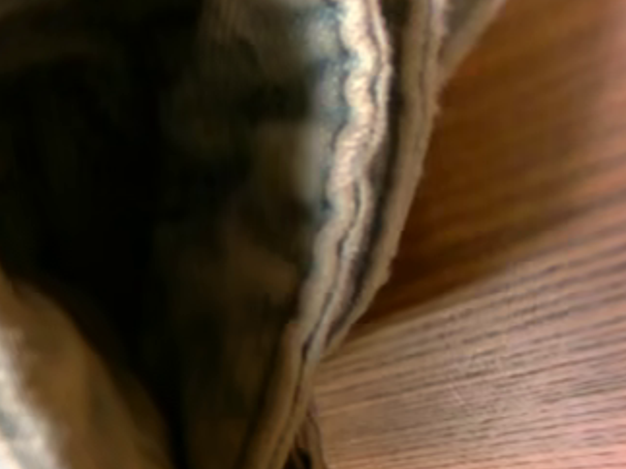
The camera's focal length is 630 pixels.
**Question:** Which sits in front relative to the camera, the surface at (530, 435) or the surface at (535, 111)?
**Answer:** the surface at (535, 111)

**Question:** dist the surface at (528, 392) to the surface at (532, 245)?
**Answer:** about 4.7 cm

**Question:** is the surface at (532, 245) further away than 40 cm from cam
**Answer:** no

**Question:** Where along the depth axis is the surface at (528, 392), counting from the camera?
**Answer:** about 19.7 cm

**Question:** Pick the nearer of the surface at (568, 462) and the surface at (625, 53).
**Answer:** the surface at (625, 53)

